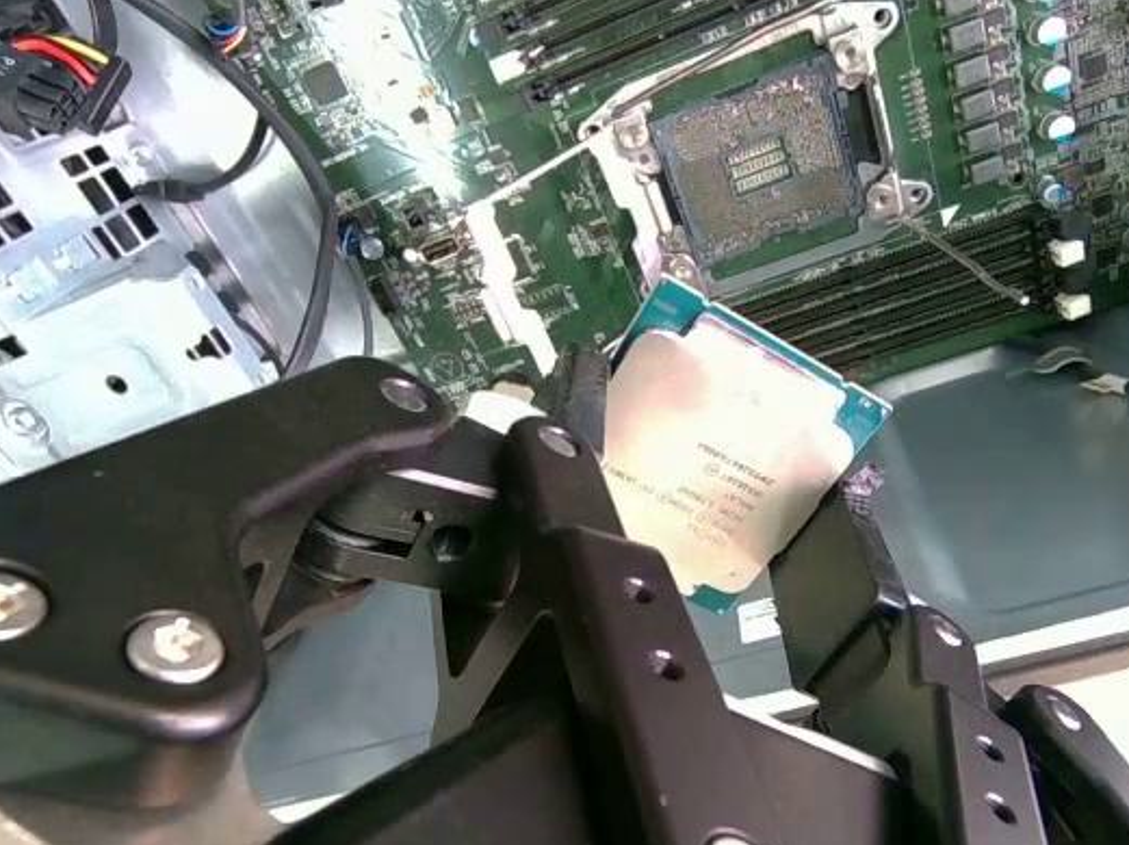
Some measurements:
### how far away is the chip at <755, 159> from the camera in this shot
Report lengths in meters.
Around 0.277 m.

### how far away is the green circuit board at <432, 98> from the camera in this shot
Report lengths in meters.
Around 0.272 m.

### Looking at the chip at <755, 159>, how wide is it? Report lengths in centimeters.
5.8 cm or so.

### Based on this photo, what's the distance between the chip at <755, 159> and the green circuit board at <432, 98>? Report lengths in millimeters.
105 mm

